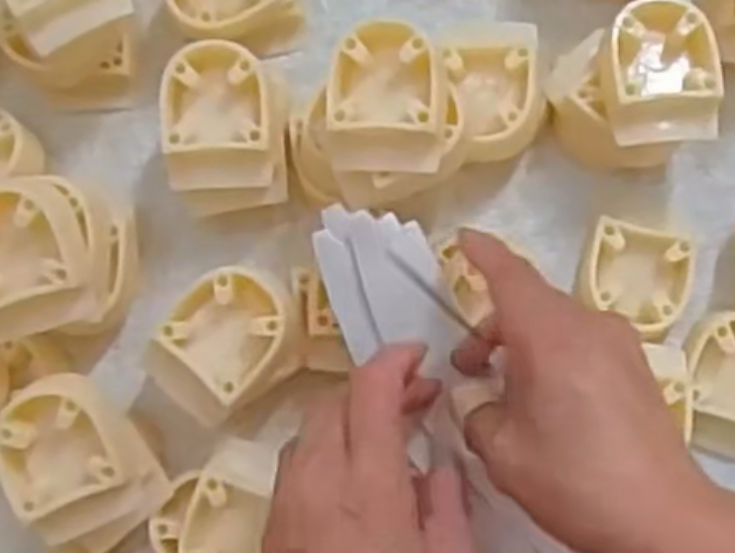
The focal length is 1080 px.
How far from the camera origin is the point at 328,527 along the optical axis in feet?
1.18

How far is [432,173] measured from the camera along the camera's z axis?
439 mm

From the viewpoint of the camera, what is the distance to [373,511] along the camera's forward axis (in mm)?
359

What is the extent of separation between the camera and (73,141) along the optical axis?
513mm

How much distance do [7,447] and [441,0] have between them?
0.908ft

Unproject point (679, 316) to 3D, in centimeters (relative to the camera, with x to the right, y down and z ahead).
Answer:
(14.0, 1.7, 48.1)

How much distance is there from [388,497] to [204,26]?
0.23 m

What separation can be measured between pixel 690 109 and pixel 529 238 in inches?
3.67

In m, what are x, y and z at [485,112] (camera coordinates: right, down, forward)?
(0.054, -0.075, 0.486)

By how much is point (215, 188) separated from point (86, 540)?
6.25 inches

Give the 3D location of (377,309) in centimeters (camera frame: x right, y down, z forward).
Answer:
(0.4, 1.3, 44.2)

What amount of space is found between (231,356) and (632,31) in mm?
217

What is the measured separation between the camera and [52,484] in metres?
0.45

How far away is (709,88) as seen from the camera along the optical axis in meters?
0.44

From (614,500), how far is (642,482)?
0.01 metres

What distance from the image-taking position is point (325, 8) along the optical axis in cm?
52.4

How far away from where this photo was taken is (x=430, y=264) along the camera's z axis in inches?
17.68

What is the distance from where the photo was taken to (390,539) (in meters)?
0.36
